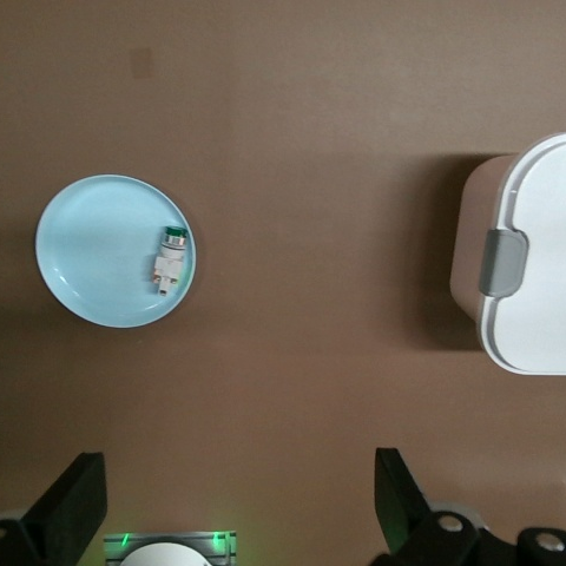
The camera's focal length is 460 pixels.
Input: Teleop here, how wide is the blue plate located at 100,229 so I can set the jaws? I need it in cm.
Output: 18.7 cm
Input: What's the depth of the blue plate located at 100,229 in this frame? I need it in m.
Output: 0.542 m
